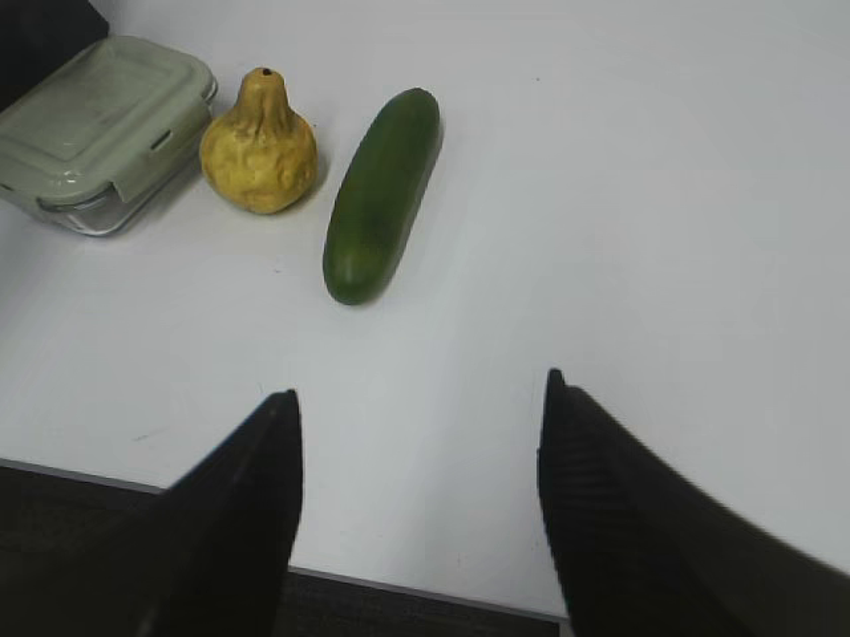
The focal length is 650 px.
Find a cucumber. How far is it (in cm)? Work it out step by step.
Location: (381, 195)
Edges: (341, 182), (417, 209)
Apparent span = sqrt((417 - 341)**2 + (209 - 182)**2) = 81 px
Actual span ~ 5.3 cm
Distance from the camera = focal length * actual span / apparent span = 650 * 5.3 / 81 = 42.5 cm
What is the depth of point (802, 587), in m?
0.06
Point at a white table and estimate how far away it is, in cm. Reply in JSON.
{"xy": [638, 199], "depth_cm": 44.5}
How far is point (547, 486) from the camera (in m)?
0.12
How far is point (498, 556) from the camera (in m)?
0.31
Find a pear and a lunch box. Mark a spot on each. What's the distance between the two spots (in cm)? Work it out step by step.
Pear: pixel (259, 145), depth ~ 39.7 cm
Lunch box: pixel (100, 129), depth ~ 39.9 cm
Difference across the image ~ 9.7 cm
Depth difference = 39.9 - 39.7 = 0.2 cm
Total distance = sqrt(difference across the image**2 + depth difference**2) = sqrt(9.7**2 + 0.2**2) = 9.7 cm
